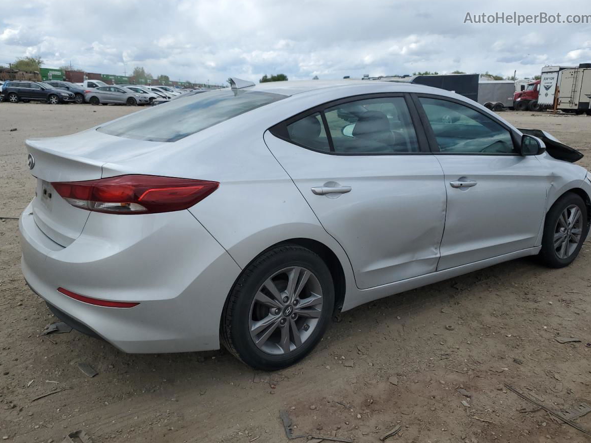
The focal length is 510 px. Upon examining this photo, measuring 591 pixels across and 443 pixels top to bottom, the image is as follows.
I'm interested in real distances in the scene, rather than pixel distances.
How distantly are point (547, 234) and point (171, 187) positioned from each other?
3360mm

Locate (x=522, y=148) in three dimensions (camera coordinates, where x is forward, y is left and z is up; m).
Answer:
(3.97, -1.79, 0.58)

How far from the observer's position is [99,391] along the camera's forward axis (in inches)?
111

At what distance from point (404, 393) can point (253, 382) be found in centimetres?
85

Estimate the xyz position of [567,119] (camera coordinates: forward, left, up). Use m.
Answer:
(25.80, -13.94, 5.22)

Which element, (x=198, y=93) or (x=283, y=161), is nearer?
(x=283, y=161)

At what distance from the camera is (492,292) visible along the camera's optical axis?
4115mm

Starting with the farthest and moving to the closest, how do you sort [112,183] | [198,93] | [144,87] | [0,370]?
[144,87] > [198,93] > [0,370] > [112,183]

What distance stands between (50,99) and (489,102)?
3228 centimetres

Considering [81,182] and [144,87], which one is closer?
[81,182]

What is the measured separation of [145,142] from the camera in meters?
2.79

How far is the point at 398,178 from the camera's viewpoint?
3.20m

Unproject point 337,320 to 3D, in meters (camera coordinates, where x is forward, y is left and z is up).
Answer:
(3.65, -0.31, -0.71)

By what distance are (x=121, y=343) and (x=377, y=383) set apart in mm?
1417

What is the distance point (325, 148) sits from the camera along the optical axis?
301 cm

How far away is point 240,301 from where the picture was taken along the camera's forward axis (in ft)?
8.69

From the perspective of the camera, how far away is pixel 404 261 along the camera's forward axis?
3.36 meters

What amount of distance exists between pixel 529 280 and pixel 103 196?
3.56 meters

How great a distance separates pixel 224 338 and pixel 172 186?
0.89 meters

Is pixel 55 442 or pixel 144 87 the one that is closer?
pixel 55 442

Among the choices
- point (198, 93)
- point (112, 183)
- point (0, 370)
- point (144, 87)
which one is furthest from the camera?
point (144, 87)

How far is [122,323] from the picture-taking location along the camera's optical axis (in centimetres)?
249

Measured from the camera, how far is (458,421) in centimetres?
258
